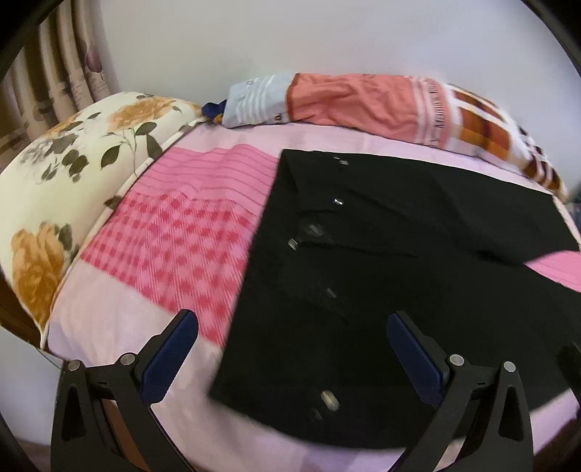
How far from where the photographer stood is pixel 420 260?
0.19 meters

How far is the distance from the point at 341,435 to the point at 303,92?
0.52 meters

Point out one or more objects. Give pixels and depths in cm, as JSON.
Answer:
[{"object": "pink sheet", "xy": [173, 250], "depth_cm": 23.0}, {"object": "pants", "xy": [380, 275], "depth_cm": 18.4}]

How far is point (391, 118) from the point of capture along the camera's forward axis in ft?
1.21

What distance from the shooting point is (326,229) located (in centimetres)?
21.7

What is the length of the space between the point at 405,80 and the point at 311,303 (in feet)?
1.69

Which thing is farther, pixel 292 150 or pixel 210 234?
pixel 292 150

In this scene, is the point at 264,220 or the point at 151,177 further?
the point at 151,177

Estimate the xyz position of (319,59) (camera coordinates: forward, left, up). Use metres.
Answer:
(0.422, -0.073, 0.476)

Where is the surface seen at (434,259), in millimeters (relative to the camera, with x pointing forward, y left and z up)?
(186, -139, -12)

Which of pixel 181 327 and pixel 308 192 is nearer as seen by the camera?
pixel 181 327

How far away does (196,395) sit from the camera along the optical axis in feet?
0.49

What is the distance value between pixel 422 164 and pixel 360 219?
0.21 meters

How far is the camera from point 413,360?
74mm

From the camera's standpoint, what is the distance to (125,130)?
32.3cm

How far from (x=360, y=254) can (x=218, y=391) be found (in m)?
0.17

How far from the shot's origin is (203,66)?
478mm

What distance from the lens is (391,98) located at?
35.5 cm
